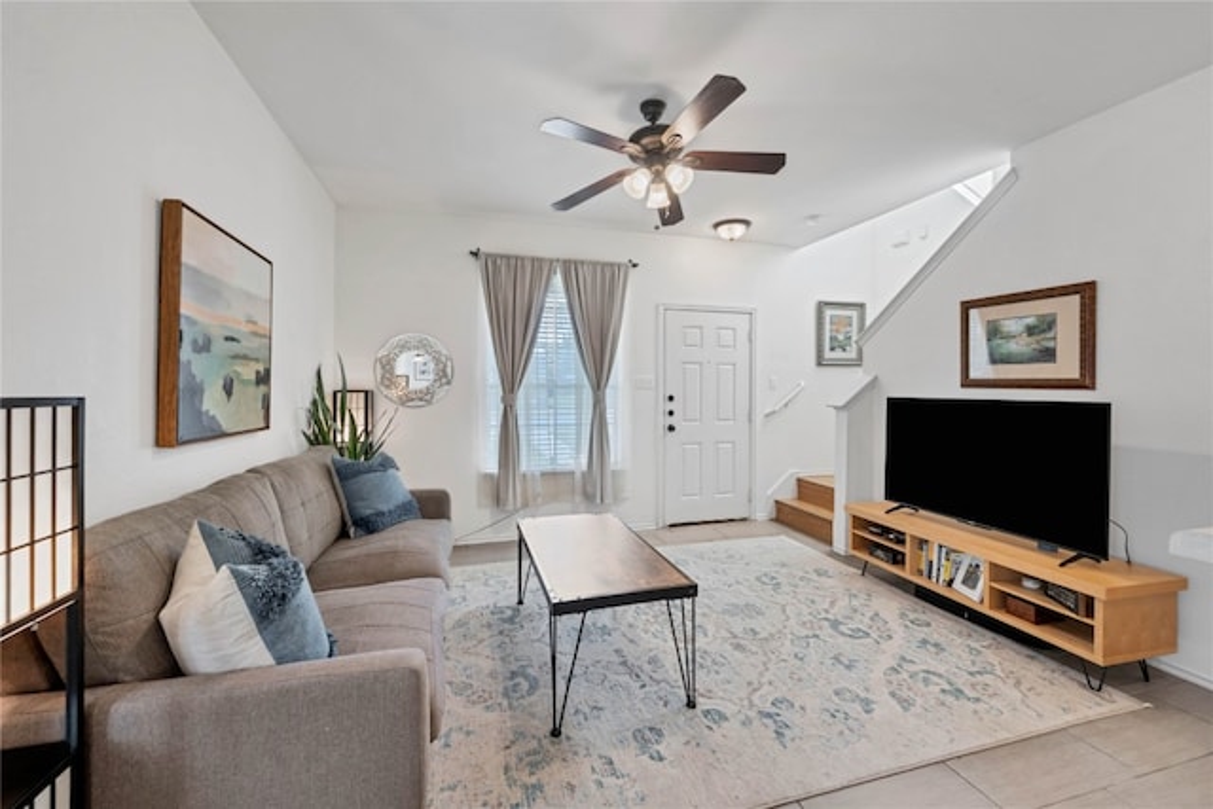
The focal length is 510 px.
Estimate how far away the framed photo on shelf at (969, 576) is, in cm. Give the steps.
Edges: (969, 555), (969, 599)
Physical size ≈ 23.2 cm
Size in the image = 599 − 555 = 44 px
Distance = focal length × physical size ÷ size in the image = 510 × 23.2 ÷ 44 = 268.9 cm
